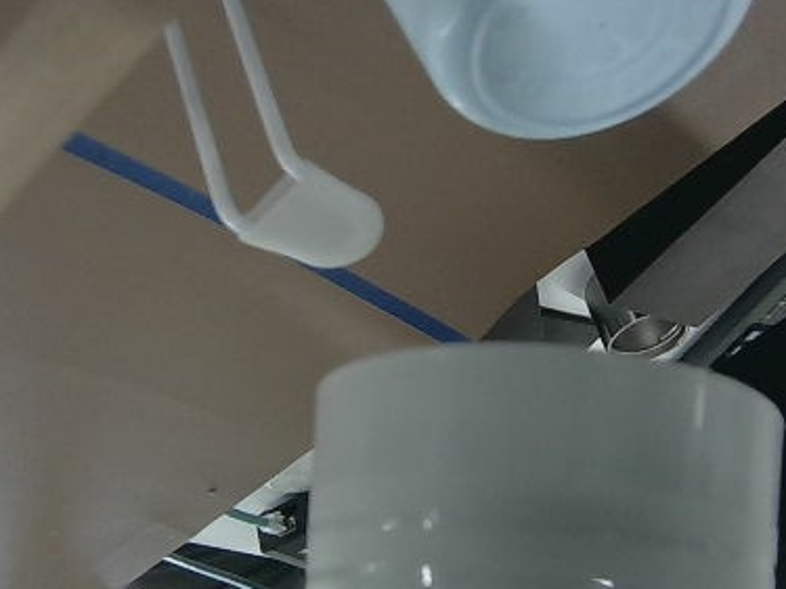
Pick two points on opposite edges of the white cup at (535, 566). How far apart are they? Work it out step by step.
Physical size ≈ 6.0 cm
Opposite edges: (309, 566), (772, 566)
Size in pixels = 772 - 309 = 463 px
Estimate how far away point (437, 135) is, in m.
0.384
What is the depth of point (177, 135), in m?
0.354
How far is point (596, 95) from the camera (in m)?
0.168
